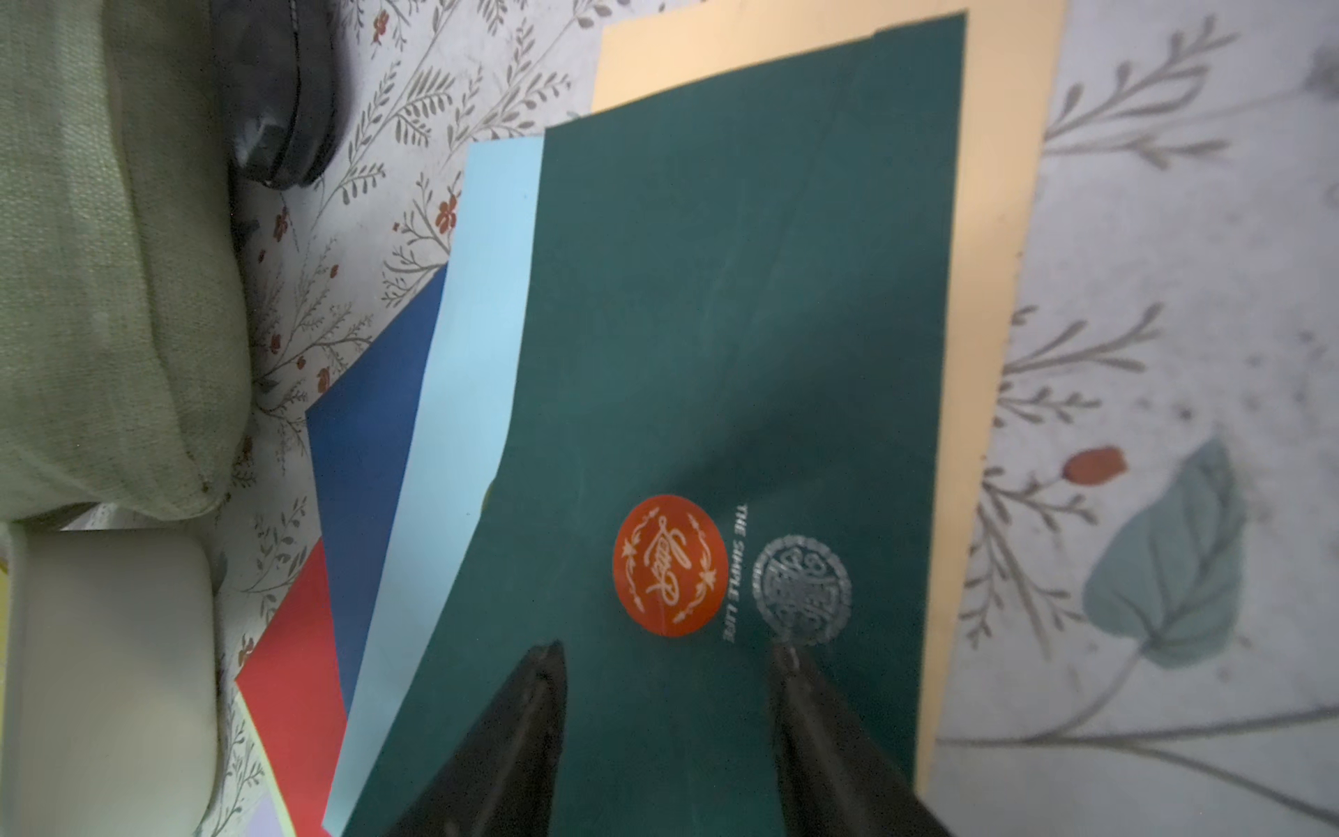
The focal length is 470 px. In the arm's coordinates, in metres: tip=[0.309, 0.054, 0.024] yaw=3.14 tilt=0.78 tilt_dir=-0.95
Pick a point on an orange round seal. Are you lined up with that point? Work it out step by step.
Orange round seal: at (670, 566)
Spot straight below the gripper: (700, 654)
Error right in the image ≈ -0.007 m
Error up in the image ≈ 0.018 m
Image right, in the arm's axes = (cos(yaw), sin(yaw)) = (cos(3.14), sin(3.14)) = (-1.000, 0.002)
Image up, in the arm's axes = (-sin(yaw), cos(yaw)) = (-0.002, -1.000)
Move = error right × image right + error up × image up = -0.007 × (-1.000, 0.002) + 0.018 × (-0.002, -1.000) = (0.007, -0.018) m
New position = tip + move = (0.309, 0.054) + (0.007, -0.018) = (0.316, 0.036) m
Length of the move = √(0.007² + (-0.018)²) = 0.019 m
Lined up (within 0.02 m)? 0.019 < 0.02, so yes
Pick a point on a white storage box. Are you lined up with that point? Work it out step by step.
White storage box: at (109, 653)
Spot straight below the gripper: (700, 654)
Error right in the image ≈ -0.276 m
Error up in the image ≈ -0.036 m
Image right, in the arm's axes = (cos(yaw), sin(yaw)) = (cos(3.14), sin(3.14)) = (-1.000, 0.002)
Image up, in the arm's axes = (-sin(yaw), cos(yaw)) = (-0.002, -1.000)
Move = error right × image right + error up × image up = -0.276 × (-1.000, 0.002) + (-0.036) × (-0.002, -1.000) = (0.276, 0.035) m
New position = tip + move = (0.309, 0.054) + (0.276, 0.035) = (0.585, 0.089) m
Length of the move = √(0.276² + 0.035²) = 0.278 m
Lined up (within 0.02 m)? 0.278 ≥ 0.02, so no
